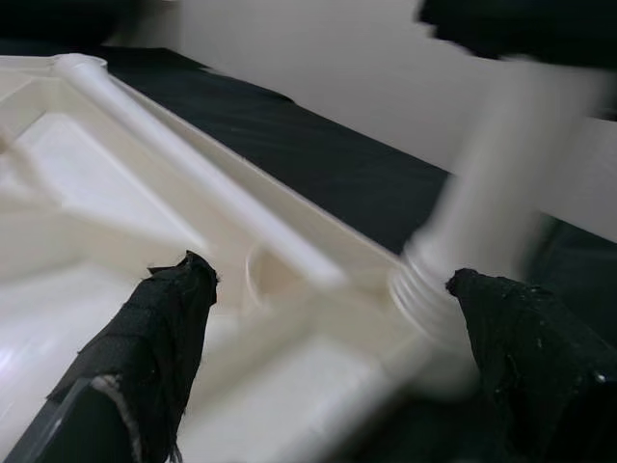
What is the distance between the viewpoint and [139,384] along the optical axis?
0.205 ft

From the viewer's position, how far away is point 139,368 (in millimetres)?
63

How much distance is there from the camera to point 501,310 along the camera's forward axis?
0.083 m

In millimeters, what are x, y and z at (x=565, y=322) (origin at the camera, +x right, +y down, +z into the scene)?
(45, 16, 70)

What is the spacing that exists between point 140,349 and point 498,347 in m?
0.070

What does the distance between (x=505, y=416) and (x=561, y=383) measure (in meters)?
0.018

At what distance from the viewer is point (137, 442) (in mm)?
63

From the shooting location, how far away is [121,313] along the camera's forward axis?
73 mm

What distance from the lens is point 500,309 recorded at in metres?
0.083

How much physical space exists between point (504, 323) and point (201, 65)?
0.867 metres

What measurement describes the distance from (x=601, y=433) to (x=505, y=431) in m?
0.018

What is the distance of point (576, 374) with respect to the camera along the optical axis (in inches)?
2.40

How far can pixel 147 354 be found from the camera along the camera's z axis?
0.066m

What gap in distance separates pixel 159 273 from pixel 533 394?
80 mm

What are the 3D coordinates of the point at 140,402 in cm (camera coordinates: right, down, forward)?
(-2.7, 2.7, 6.3)

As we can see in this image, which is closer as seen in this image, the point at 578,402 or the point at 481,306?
the point at 578,402

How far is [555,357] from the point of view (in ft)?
0.216

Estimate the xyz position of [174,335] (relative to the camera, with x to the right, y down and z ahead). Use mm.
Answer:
(-27, 20, 76)
